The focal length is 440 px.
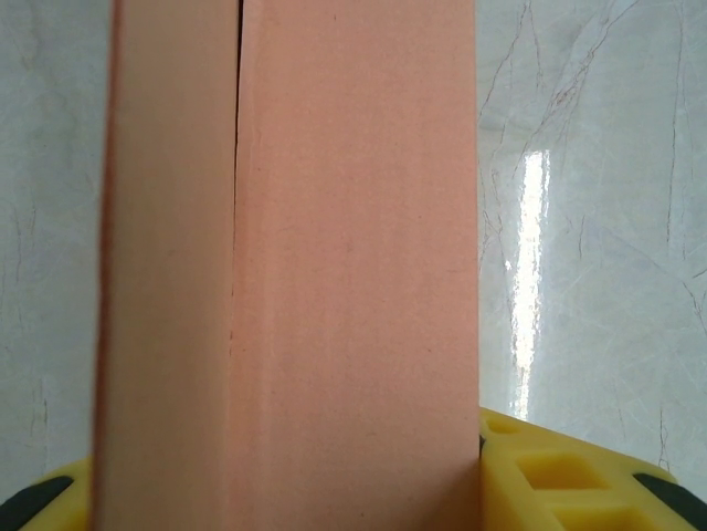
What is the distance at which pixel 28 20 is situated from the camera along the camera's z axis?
6.77 inches

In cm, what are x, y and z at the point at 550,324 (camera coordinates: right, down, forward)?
(8.2, 2.3, 17.4)

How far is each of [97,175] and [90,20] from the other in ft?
0.21

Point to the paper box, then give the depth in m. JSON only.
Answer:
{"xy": [354, 278], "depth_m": 0.068}

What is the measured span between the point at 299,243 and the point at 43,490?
0.163 feet

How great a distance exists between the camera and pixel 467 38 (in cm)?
7.3

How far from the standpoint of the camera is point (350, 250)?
2.67 inches

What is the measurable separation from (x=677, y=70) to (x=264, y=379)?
0.23 m

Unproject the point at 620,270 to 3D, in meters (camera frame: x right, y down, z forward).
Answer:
(0.113, 0.001, 0.178)

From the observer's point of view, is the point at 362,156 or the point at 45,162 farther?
the point at 45,162

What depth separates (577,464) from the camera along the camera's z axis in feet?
0.22

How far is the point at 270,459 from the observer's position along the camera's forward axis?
64 millimetres

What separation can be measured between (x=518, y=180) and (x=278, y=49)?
137 millimetres

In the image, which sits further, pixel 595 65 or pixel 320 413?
pixel 595 65

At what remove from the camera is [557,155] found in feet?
0.59

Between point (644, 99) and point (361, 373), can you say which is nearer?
point (361, 373)

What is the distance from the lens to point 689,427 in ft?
0.57

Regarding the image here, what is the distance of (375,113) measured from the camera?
2.76 inches
